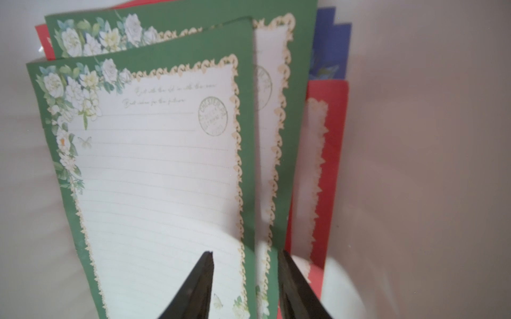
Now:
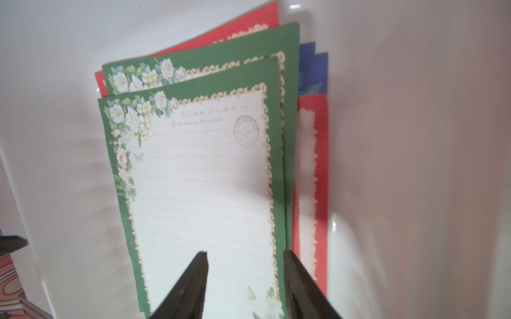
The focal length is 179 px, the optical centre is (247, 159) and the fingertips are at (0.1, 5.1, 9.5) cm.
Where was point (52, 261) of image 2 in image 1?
out of view
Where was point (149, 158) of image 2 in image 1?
[98, 143]
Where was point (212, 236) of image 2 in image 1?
[175, 238]
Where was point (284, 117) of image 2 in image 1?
[286, 108]
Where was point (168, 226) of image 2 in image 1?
[123, 225]
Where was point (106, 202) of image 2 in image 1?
[50, 197]
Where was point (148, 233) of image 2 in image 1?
[101, 231]
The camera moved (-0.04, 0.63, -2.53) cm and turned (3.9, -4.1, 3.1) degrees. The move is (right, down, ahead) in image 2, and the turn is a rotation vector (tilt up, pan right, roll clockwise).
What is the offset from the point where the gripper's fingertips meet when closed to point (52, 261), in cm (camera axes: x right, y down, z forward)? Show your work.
In image 1: out of view, so can't triangulate
Depth ≈ 15.7 cm
Right of the camera ≈ -17.1 cm
Down from the camera ≈ 8.5 cm
Offset = (right, down, depth) - fingertips = (-17.1, 8.5, 15.7) - (0.1, 5.1, 9.5) = (-17.2, 3.4, 6.2) cm
Between the fingers? no
